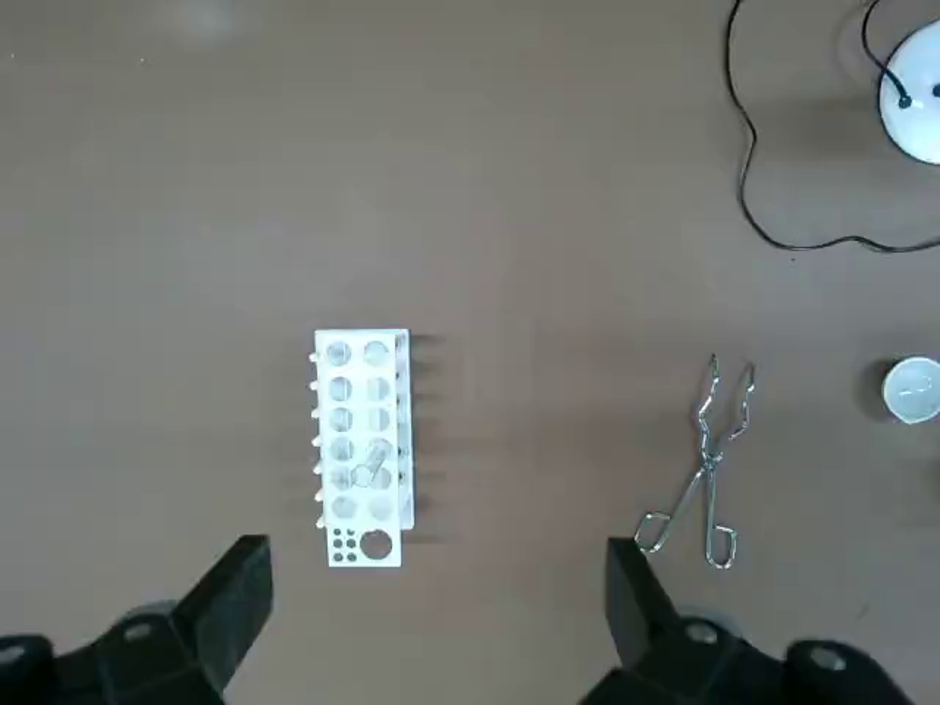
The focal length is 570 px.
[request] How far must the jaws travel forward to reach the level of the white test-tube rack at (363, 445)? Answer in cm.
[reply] 36.3
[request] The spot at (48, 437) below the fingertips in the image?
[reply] no
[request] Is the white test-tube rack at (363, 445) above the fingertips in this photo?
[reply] yes
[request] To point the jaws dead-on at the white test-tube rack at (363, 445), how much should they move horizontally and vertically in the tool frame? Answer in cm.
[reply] 9.9 to the left, 7.5 down
